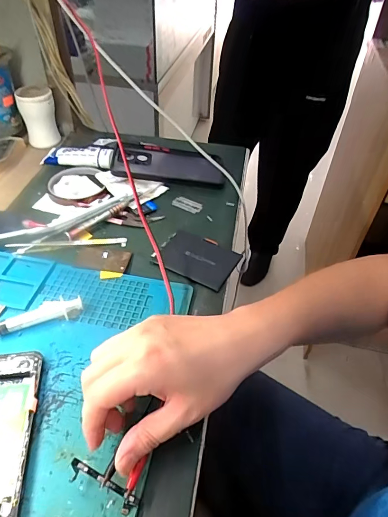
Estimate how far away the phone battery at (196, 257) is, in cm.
42.5
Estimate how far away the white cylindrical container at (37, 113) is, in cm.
58.8
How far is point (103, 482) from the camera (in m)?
0.248
